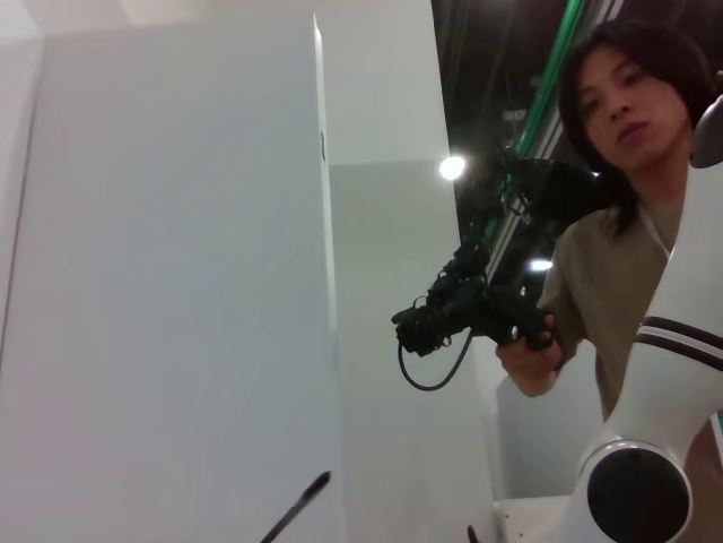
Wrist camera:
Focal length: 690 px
### how far the person at <633, 226> from point <163, 430>
Give it in inches. Round it.
approx. 29in

### Quick one: depth of the person at <633, 226> in inches? Round it.
approx. 42in

### Is it the case that point <303, 143> is closer to the camera than point <163, 430>?
no

